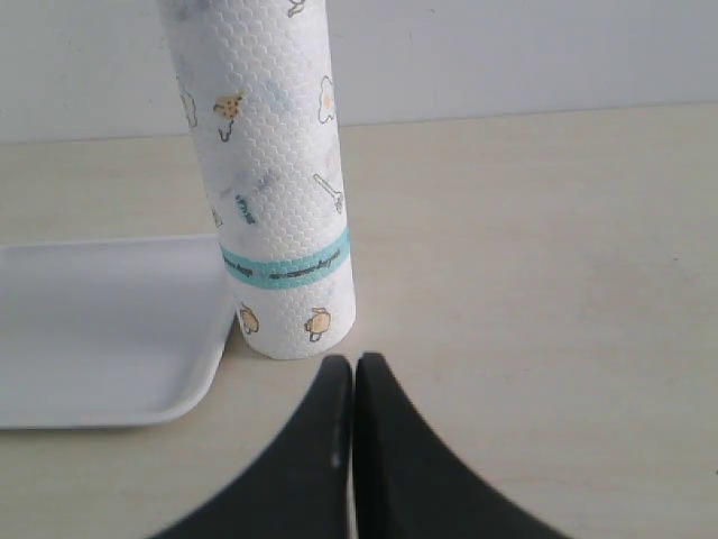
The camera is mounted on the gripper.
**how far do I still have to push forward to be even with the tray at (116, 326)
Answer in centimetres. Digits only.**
26.1

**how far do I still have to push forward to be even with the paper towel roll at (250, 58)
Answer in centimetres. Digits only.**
17.1

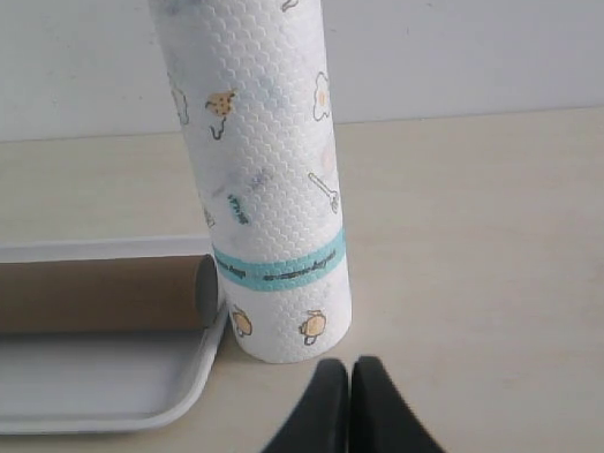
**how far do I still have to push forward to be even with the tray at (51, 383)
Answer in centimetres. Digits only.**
21.6

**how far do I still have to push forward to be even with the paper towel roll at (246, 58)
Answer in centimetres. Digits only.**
17.1

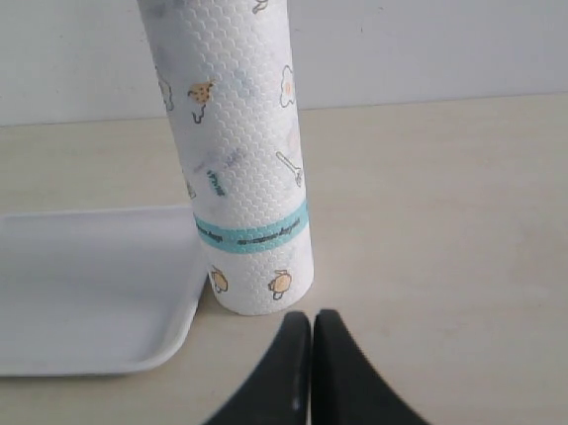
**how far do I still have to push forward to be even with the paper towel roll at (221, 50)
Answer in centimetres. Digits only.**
17.0

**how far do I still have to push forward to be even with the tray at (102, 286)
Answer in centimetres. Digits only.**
26.1

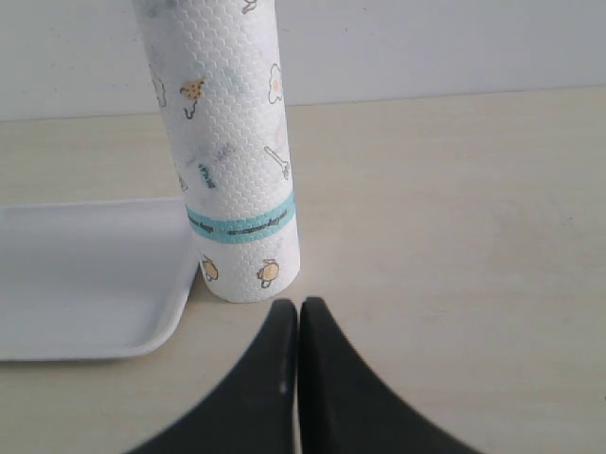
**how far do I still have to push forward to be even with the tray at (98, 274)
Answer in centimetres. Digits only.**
26.1

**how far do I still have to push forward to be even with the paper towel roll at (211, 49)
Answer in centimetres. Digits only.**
17.1

